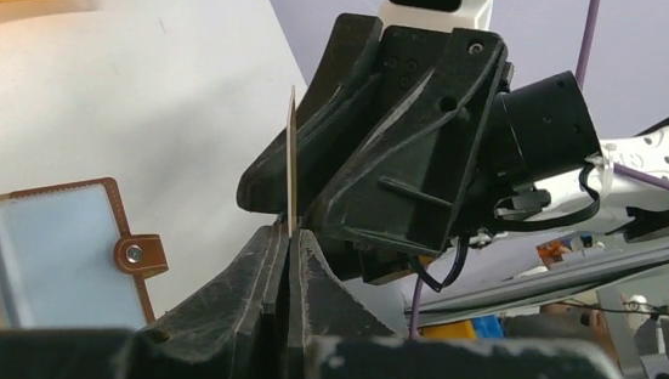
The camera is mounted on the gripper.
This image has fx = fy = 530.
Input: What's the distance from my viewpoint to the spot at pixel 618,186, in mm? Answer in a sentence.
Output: Looking through the camera, the spot at pixel 618,186 is about 428 mm away.
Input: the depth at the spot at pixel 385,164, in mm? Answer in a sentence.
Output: Looking through the camera, the spot at pixel 385,164 is about 199 mm away.
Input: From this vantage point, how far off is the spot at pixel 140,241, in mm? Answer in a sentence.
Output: The spot at pixel 140,241 appears at a camera distance of 306 mm.
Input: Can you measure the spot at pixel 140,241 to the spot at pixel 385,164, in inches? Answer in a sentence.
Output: The direct distance between the spot at pixel 140,241 and the spot at pixel 385,164 works out to 6.9 in.
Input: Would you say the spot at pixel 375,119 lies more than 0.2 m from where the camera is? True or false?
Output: true
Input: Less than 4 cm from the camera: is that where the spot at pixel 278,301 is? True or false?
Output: false
